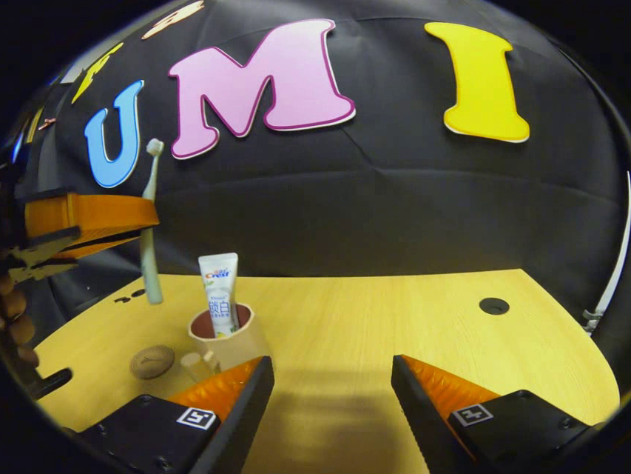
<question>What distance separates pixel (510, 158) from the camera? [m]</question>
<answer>Pixel (510, 158) sits about 0.289 metres away.</answer>
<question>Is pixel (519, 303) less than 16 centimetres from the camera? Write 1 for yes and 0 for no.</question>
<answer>0</answer>
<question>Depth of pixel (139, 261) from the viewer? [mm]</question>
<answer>Looks like 652 millimetres.</answer>
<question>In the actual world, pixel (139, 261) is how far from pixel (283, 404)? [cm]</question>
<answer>It's about 74.4 centimetres.</answer>
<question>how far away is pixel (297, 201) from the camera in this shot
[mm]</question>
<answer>Approximately 426 millimetres.</answer>
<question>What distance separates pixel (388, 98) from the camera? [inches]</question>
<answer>It's roughly 12.1 inches from the lens.</answer>
